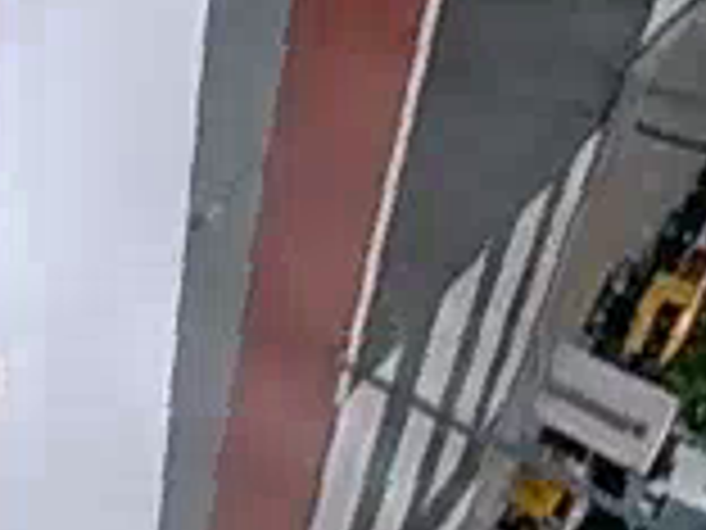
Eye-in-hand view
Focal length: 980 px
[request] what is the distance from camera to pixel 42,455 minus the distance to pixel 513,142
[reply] approx. -4.26 m
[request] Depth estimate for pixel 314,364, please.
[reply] approx. 3.45 m
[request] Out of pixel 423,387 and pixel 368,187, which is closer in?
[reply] pixel 368,187
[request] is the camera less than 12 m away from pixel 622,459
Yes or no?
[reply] yes
